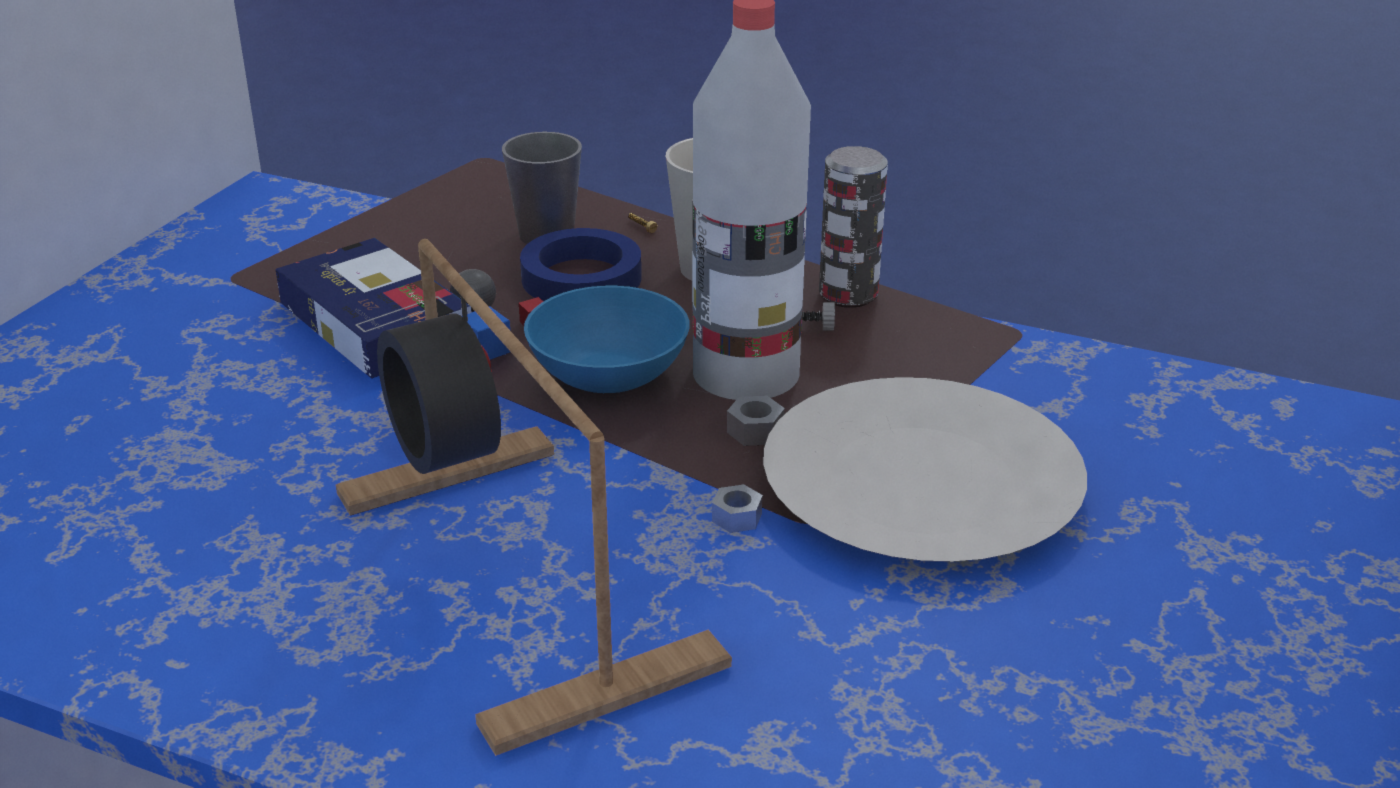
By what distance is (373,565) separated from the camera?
1.071 meters

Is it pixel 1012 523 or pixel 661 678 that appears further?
pixel 1012 523

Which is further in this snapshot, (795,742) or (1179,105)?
(1179,105)

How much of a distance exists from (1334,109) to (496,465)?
3238 mm

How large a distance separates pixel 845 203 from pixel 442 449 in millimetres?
476

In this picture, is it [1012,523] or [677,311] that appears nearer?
[1012,523]

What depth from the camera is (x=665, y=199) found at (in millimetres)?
3367

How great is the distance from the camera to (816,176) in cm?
347.0

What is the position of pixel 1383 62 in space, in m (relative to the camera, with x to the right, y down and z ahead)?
(1.790, -0.868, 4.089)

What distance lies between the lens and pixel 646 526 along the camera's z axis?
1.109 metres

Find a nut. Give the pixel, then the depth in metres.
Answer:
(753, 419), 1.189 metres

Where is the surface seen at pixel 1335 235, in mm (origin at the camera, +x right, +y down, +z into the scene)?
(1314, -328, 3228)

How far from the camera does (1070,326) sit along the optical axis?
290.4 centimetres

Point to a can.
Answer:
(852, 226)

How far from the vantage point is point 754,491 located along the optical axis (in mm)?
1117

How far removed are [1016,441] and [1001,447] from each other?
0.040ft

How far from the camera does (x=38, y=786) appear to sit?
152.3 cm

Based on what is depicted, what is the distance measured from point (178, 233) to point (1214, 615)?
3.316ft

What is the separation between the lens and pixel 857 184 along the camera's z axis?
1.312 m
